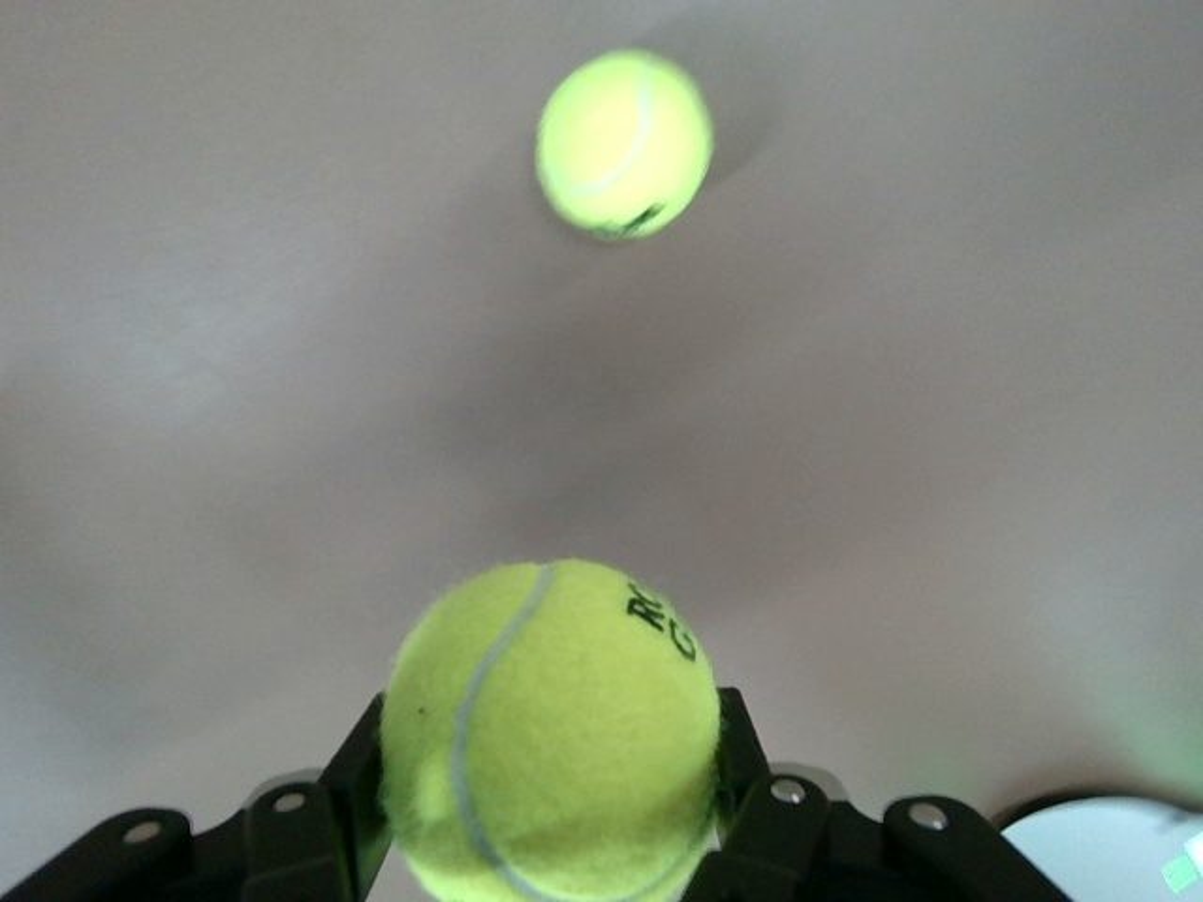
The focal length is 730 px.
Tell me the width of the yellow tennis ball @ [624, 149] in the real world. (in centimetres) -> The yellow tennis ball @ [624, 149] is roughly 6.6 cm across.
